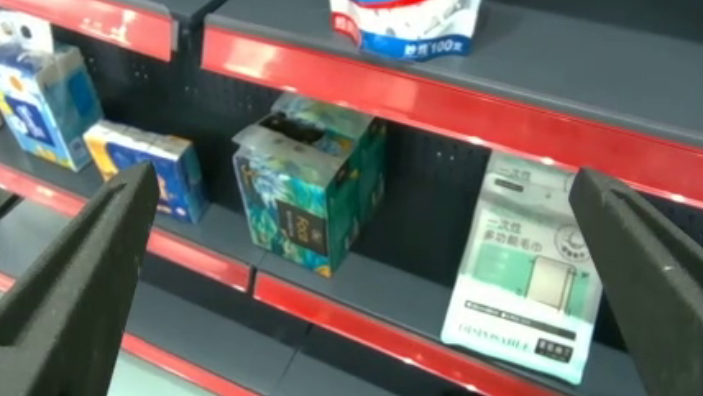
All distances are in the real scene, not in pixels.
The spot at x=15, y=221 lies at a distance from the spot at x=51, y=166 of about 483 millimeters.
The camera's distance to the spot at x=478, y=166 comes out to 825 millimeters.
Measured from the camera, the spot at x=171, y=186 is 729 millimeters away.
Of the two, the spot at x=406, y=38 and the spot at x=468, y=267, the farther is the spot at x=468, y=267.
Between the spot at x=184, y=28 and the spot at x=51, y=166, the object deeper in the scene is the spot at x=51, y=166.
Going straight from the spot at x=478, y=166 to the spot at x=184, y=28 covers 499 millimeters.
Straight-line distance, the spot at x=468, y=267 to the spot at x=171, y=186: 408 millimeters.
